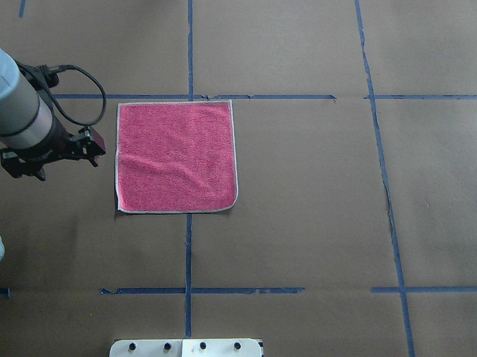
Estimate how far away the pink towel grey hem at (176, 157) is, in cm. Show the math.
Physical size: about 24.7 cm
Opposite edges: (116, 158), (236, 156)
Apparent size = sqrt((236 - 116)^2 + (158 - 156)^2) = 120 px
Focal length: about 410 px
Distance = focal length * physical size / apparent size = 410 * 24.7 / 120 = 84.4 cm
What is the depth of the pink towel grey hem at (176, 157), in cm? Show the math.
Physical size: about 24.1 cm
Opposite edges: (175, 101), (177, 213)
Apparent size = sqrt((177 - 175)^2 + (213 - 101)^2) = 112 px
Distance = focal length * physical size / apparent size = 410 * 24.1 / 112 = 88.2 cm
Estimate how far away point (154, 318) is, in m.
0.737
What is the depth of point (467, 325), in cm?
74.0
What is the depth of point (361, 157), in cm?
85.2
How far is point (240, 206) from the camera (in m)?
0.814
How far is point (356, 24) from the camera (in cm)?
97.2
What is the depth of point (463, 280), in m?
0.766
